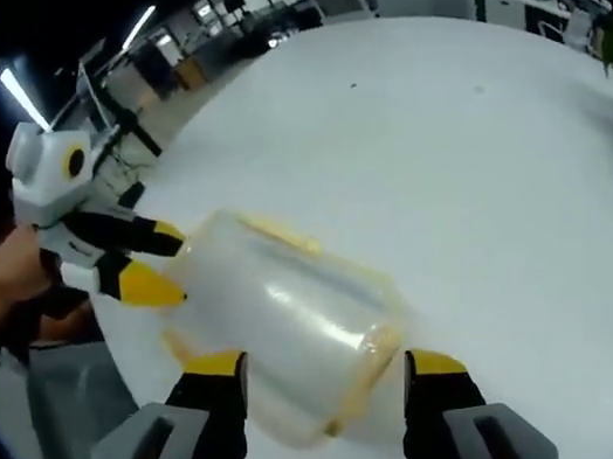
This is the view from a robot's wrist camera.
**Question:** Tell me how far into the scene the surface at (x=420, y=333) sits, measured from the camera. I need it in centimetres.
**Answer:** 16.0 centimeters

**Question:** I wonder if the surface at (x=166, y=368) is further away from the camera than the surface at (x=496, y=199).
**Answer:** yep

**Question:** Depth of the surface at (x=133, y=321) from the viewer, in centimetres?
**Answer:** 28.8 centimeters

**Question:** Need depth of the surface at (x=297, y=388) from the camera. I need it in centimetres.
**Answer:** 16.9 centimeters

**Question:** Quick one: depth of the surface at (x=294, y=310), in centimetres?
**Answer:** 20.2 centimeters

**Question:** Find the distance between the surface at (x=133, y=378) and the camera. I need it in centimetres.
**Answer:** 23.5 centimeters

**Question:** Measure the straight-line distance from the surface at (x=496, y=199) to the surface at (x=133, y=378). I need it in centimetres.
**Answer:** 48.6 centimeters

